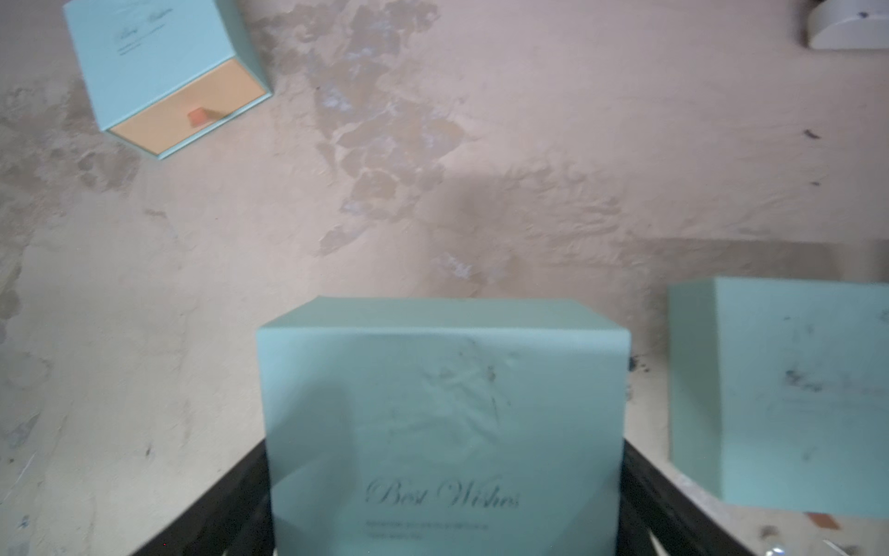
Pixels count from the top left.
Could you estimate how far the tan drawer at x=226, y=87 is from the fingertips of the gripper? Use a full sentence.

Measured at the fingertips, my distance to the tan drawer is 23.9 centimetres.

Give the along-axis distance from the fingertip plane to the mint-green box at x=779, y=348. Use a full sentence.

Depth-wise, along the approach, the mint-green box at x=779, y=348 lies in front of the fingers by 5.0 centimetres.

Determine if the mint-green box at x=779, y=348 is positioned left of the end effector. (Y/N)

N

